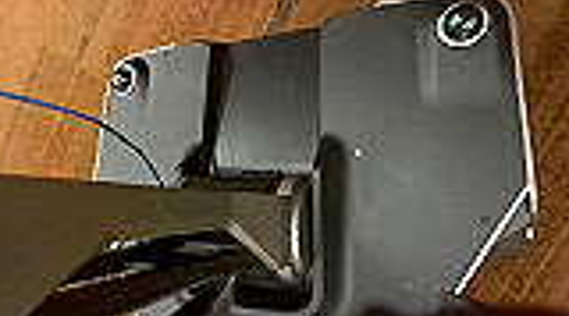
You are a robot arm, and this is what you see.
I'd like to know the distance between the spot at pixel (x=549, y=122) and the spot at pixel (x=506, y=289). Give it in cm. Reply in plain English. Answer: Approximately 30.6 cm.
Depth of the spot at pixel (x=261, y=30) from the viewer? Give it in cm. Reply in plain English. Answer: Roughly 80.0 cm from the viewpoint.
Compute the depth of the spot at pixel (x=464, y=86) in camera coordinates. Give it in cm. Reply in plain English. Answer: Roughly 38.2 cm from the viewpoint.
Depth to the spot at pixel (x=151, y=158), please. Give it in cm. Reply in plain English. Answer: Maybe 53.3 cm.
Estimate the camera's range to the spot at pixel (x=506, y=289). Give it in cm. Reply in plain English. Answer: Roughly 57.1 cm.
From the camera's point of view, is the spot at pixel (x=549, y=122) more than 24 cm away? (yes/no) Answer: yes
